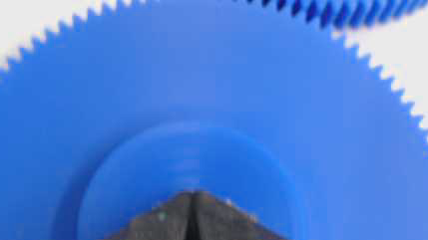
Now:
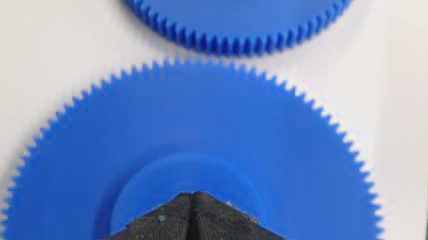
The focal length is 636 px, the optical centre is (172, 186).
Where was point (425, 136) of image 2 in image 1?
out of view
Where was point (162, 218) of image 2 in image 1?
on the gripper
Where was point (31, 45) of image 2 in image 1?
out of view
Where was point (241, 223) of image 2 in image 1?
on the gripper
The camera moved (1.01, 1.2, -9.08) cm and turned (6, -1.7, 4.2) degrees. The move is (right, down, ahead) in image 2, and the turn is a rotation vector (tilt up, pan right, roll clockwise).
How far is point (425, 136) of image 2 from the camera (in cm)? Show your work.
Same point in image 1: out of view, so can't triangulate
Depth by eye ≈ 26.1 cm
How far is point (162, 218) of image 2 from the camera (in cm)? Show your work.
Same point in image 1: it moves with the camera, so can't triangulate
Depth by eye ≈ 12.5 cm
